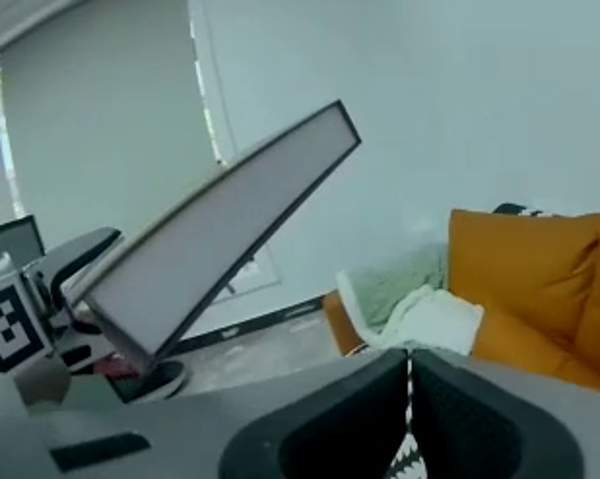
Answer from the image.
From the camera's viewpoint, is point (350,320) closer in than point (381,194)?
yes
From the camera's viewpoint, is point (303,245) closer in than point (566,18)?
no
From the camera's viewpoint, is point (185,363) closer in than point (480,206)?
no
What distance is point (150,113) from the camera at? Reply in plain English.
It's 1.93 m away.
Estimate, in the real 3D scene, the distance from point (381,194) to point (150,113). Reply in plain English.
That's roughly 1.65 m.
